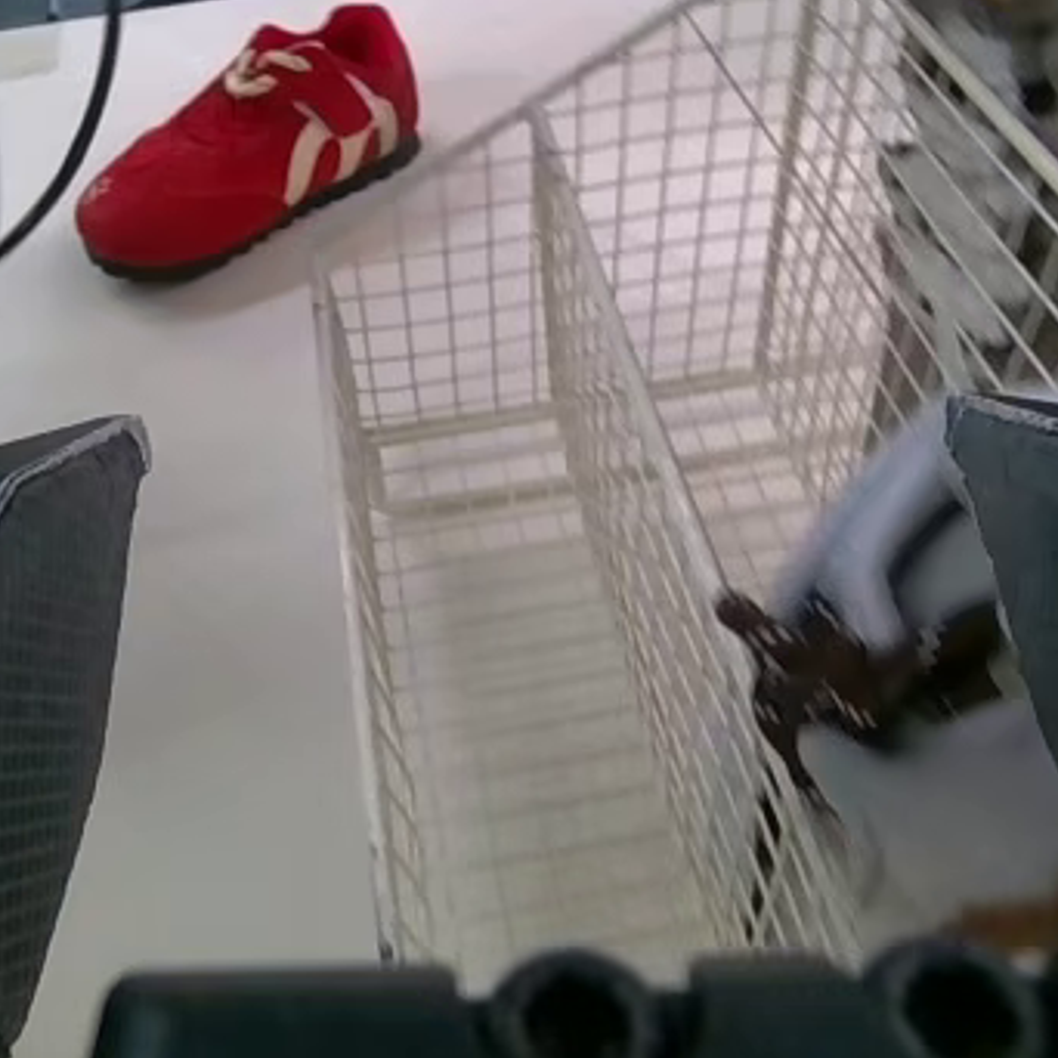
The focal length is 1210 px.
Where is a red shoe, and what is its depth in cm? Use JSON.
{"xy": [313, 116], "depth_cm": 50.1}
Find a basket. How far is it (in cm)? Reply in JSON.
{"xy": [697, 307], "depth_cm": 46.0}
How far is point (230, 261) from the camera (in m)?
0.512
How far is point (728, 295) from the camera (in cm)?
46.4
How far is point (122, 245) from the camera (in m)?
0.487
